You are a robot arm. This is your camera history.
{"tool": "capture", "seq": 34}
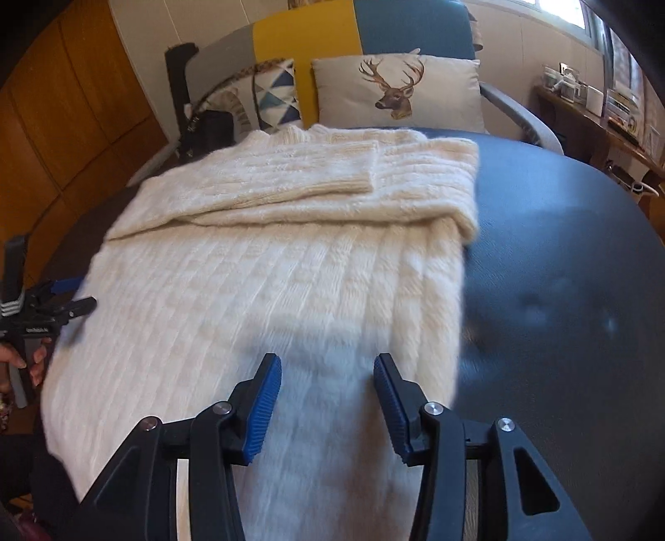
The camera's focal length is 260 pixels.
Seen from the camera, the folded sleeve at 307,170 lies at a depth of 0.215 m.
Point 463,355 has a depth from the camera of 0.125 m.
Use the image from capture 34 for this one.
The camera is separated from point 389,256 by 0.162 m.
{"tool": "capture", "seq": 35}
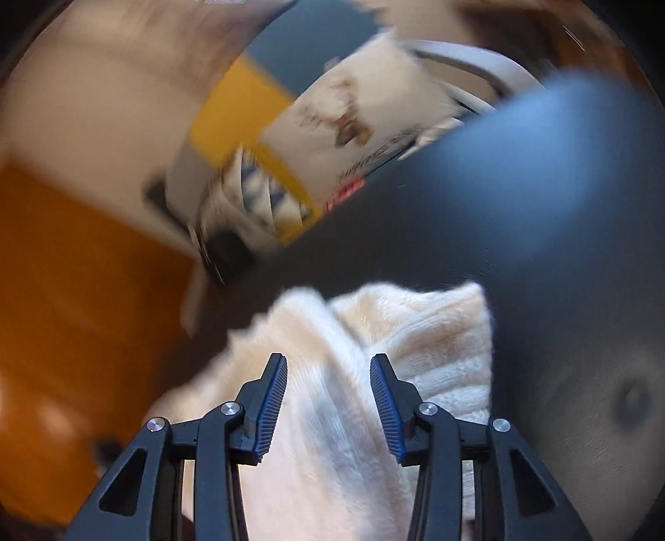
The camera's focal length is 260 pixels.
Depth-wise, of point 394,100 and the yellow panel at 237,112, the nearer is point 394,100.
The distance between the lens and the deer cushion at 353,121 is 0.527 m.
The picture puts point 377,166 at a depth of 0.612 m.
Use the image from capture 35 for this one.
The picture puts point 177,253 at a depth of 1.529 m.
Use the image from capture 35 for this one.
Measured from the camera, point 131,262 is 1.238 m away.
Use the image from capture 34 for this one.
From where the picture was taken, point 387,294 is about 0.146 m away.
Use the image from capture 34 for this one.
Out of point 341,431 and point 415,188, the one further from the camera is point 415,188.
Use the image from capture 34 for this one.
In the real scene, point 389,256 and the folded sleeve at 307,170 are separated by 0.117 m, point to point.
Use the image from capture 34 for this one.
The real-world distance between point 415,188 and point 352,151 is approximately 0.087 m.
